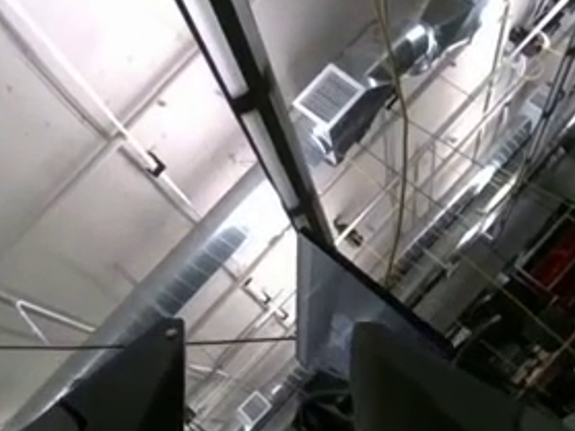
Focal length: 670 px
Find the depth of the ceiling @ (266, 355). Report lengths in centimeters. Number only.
530.7
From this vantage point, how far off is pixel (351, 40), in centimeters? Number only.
407.4
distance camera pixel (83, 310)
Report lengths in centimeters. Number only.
370.1
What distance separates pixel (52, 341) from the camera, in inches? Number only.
145.3
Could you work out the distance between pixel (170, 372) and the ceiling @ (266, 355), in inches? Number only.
210.1
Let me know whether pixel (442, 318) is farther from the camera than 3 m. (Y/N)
Y
